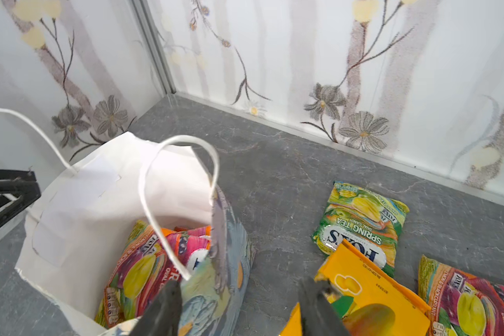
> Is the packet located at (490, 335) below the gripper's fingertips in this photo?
Yes.
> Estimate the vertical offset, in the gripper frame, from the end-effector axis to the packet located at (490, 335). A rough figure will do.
0.26 m down.
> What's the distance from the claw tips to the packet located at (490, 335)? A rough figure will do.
0.43 m.
